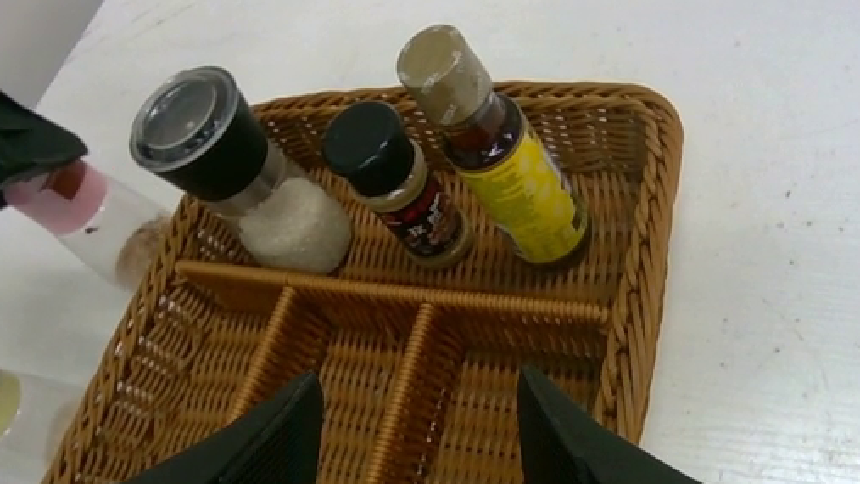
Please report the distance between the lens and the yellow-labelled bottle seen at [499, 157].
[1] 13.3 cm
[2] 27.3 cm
2
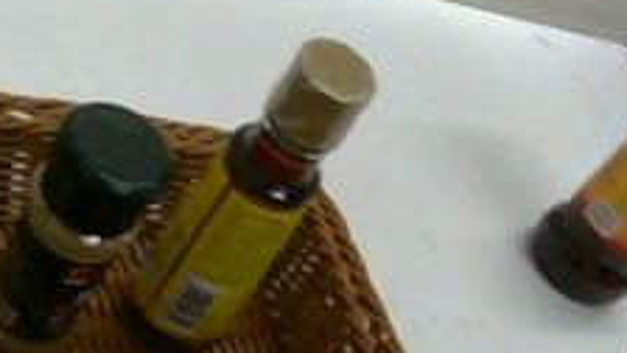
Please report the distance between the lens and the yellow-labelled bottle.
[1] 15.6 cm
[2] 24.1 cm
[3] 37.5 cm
3
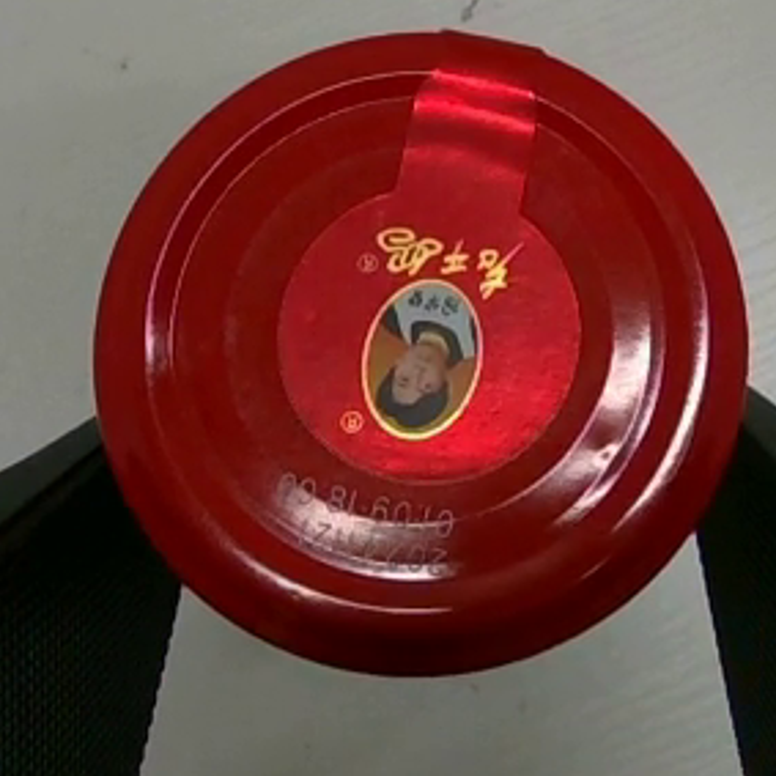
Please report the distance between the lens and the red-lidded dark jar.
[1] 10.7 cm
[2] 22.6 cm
1
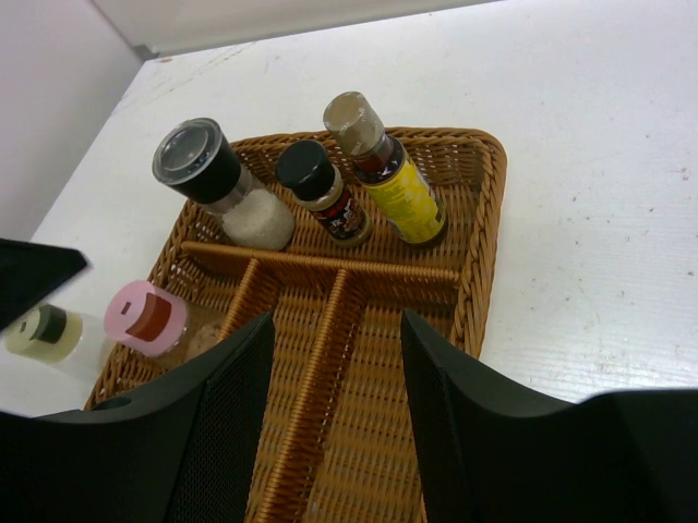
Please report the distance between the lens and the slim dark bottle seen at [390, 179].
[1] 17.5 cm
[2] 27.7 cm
2
